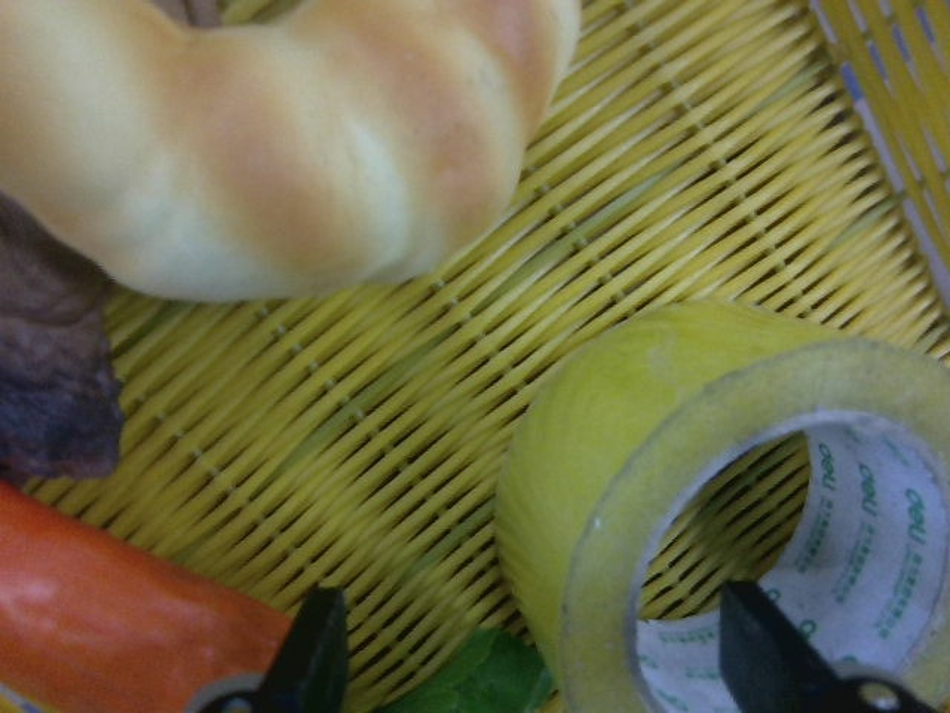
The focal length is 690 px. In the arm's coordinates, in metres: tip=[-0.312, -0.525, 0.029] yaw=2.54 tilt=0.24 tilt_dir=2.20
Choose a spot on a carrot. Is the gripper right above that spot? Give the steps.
Carrot: at (110, 630)
Going straight down, the gripper lands at: (528, 605)
Offset right in the picture ≈ -0.086 m
Offset up in the picture ≈ 0.012 m (measured parallel to the ground, though from here the point appears below the landing spot)
Picture right, in the arm's axes = (cos(yaw), sin(yaw)) = (cos(2.54), sin(2.54)) = (-0.824, 0.566)
Picture up, in the arm's axes = (-sin(yaw), cos(yaw)) = (-0.566, -0.824)
Move = offset right × picture right + offset up × picture up = -0.086 × (-0.824, 0.566) + 0.012 × (-0.566, -0.824) = (0.064, -0.059) m
Target = tip + move = (-0.312, -0.525) + (0.064, -0.059) = (-0.248, -0.584) m
Distance to move = √(0.064² + (-0.059)²) = 0.087 m
Lined up (within 0.02 m)? 0.087 ≥ 0.02, so no
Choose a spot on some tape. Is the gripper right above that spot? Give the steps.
Tape: at (693, 385)
Going straight down, the gripper lands at: (528, 605)
Offset right in the picture ≈ 0.029 m
Offset up in the picture ≈ 0.054 m
Picture right, in the arm's axes = (cos(yaw), sin(yaw)) = (cos(2.54), sin(2.54)) = (-0.824, 0.566)
Picture up, in the arm's axes = (-sin(yaw), cos(yaw)) = (-0.566, -0.824)
Move = offset right × picture right + offset up × picture up = 0.029 × (-0.824, 0.566) + 0.054 × (-0.566, -0.824) = (-0.054, -0.028) m
Target = tip + move = (-0.312, -0.525) + (-0.054, -0.028) = (-0.366, -0.553) m
Distance to move = √((-0.054)² + (-0.028)²) = 0.061 m
Lined up (within 0.02 m)? 0.061 ≥ 0.02, so no
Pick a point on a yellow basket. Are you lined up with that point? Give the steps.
Yellow basket: at (315, 441)
Going straight down, the gripper lands at: (528, 605)
Offset right in the picture ≈ -0.046 m
Offset up in the picture ≈ 0.035 m
Picture right, in the arm's axes = (cos(yaw), sin(yaw)) = (cos(2.54), sin(2.54)) = (-0.824, 0.566)
Picture up, in the arm's axes = (-sin(yaw), cos(yaw)) = (-0.566, -0.824)
Move = offset right × picture right + offset up × picture up = -0.046 × (-0.824, 0.566) + 0.035 × (-0.566, -0.824) = (0.018, -0.055) m
Target = tip + move = (-0.312, -0.525) + (0.018, -0.055) = (-0.294, -0.580) m
Distance to move = √(0.018² + (-0.055)²) = 0.058 m
Lined up (within 0.02 m)? 0.058 ≥ 0.02, so no
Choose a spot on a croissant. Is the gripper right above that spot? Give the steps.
Croissant: at (315, 152)
Going straight down, the gripper lands at: (528, 605)
Offset right in the picture ≈ -0.041 m
Offset up in the picture ≈ 0.098 m
Picture right, in the arm's axes = (cos(yaw), sin(yaw)) = (cos(2.54), sin(2.54)) = (-0.824, 0.566)
Picture up, in the arm's axes = (-sin(yaw), cos(yaw)) = (-0.566, -0.824)
Move = offset right × picture right + offset up × picture up = -0.041 × (-0.824, 0.566) + 0.098 × (-0.566, -0.824) = (-0.022, -0.104) m
Target = tip + move = (-0.312, -0.525) + (-0.022, -0.104) = (-0.334, -0.629) m
Distance to move = √((-0.022)² + (-0.104)²) = 0.106 m
Lined up (within 0.02 m)? 0.106 ≥ 0.02, so no
